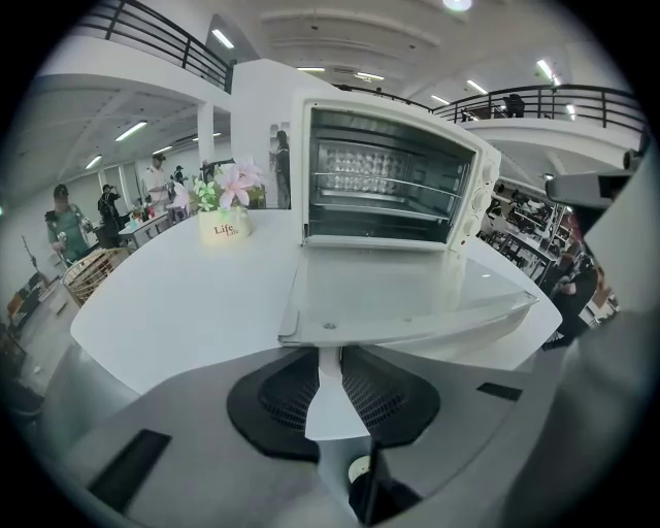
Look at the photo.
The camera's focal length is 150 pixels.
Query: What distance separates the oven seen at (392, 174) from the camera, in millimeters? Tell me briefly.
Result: The distance between the lens and the oven seen at (392, 174) is 442 millimeters.
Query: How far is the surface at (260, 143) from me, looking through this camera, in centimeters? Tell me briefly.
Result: The camera sees the surface at (260, 143) at a depth of 287.7 centimeters.
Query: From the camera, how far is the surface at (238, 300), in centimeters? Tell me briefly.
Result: From where the picture was taken, the surface at (238, 300) is about 18.9 centimeters away.
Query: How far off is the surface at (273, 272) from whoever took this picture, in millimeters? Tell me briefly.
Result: The distance from the camera to the surface at (273, 272) is 241 millimeters.
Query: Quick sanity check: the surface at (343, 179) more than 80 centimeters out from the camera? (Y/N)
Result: N
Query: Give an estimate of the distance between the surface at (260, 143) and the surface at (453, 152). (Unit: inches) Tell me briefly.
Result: The distance of the surface at (260, 143) from the surface at (453, 152) is about 162.0 inches.
